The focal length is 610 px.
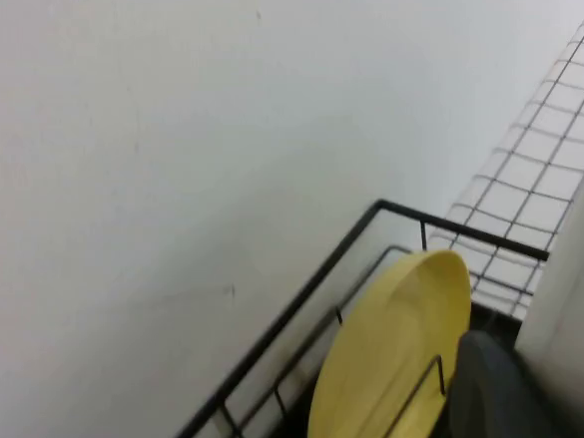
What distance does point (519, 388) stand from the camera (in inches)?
3.61

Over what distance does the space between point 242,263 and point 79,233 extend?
0.377 feet

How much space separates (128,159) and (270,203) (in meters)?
0.109

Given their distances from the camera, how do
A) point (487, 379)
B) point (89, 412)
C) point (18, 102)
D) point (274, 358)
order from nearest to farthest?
point (487, 379) < point (18, 102) < point (89, 412) < point (274, 358)

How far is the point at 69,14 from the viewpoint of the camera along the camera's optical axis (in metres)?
0.221

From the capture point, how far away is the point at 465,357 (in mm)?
104

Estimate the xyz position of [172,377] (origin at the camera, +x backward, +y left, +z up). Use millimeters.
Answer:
(-345, 68, -90)

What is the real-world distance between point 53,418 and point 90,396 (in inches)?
0.76

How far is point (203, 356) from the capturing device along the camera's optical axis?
36.1 centimetres

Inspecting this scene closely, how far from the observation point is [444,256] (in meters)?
0.403

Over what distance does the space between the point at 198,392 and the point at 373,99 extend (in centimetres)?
21.9

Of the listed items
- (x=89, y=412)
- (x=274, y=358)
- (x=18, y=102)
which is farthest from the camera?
(x=274, y=358)

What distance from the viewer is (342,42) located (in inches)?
13.99

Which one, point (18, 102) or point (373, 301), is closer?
point (18, 102)

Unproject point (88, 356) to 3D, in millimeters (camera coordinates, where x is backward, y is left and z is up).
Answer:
(-294, 98, -67)

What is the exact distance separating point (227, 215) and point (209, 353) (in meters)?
0.090

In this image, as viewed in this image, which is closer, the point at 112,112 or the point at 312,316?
the point at 112,112

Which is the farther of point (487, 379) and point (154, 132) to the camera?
point (154, 132)

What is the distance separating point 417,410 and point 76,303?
0.941ft

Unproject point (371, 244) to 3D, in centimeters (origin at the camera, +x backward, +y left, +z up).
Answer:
(-47.9, -6.3, -2.1)

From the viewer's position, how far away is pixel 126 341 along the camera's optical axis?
309 mm

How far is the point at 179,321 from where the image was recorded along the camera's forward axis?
1.091 ft

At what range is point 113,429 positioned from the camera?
12.83 inches
